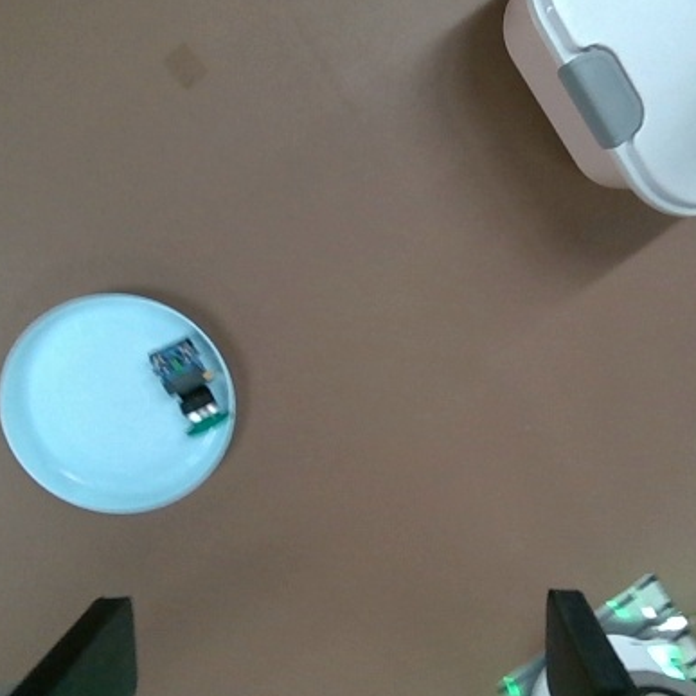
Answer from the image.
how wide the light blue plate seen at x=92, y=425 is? 18.7 cm
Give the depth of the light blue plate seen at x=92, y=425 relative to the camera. 58.8 cm
